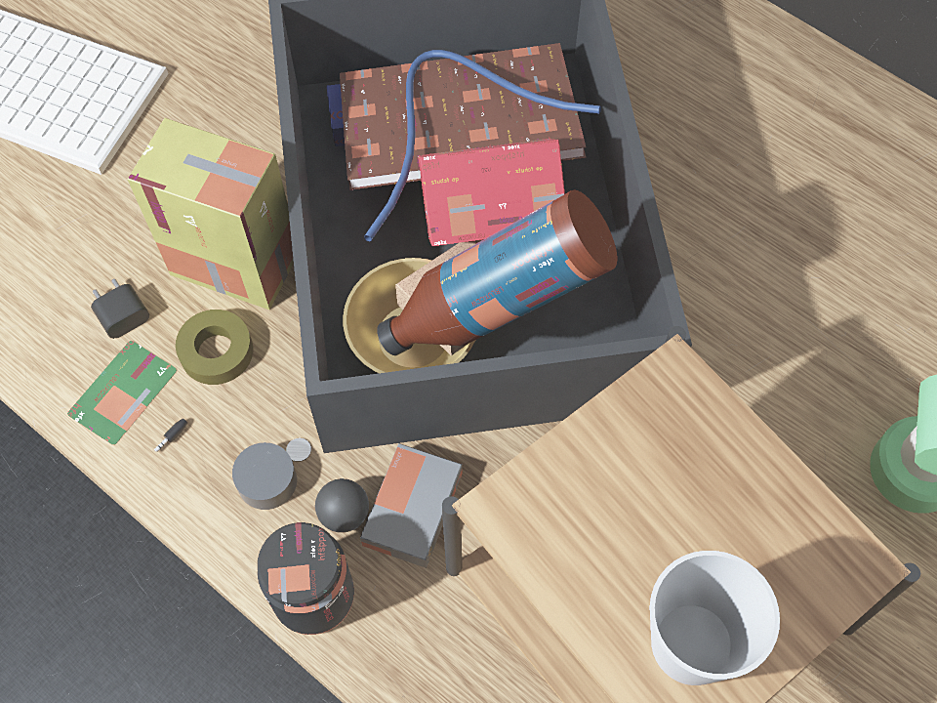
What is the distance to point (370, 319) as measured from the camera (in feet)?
3.529

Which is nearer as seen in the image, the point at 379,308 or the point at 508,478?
the point at 508,478

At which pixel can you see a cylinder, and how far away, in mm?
(264, 475), 1001 mm

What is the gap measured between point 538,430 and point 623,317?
13.3 cm

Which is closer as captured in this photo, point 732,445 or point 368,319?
point 732,445

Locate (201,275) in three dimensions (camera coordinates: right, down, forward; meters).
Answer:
(-0.238, -0.067, 1.085)

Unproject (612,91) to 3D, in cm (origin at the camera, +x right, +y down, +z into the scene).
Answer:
(12.6, -22.7, 106.5)

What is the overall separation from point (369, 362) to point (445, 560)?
0.589ft

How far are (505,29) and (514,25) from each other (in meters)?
0.010

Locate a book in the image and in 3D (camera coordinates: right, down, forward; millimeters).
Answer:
(454, 110), at (-13, -216, 1095)

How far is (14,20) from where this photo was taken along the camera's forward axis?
4.008 feet

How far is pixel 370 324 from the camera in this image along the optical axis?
1.075 meters

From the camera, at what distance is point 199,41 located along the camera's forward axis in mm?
1231

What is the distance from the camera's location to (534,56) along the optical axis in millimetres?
1131

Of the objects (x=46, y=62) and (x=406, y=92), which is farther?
(x=46, y=62)

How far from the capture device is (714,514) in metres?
0.846

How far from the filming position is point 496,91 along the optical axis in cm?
110.6

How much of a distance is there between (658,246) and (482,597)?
315mm

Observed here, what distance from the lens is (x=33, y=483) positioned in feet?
5.831
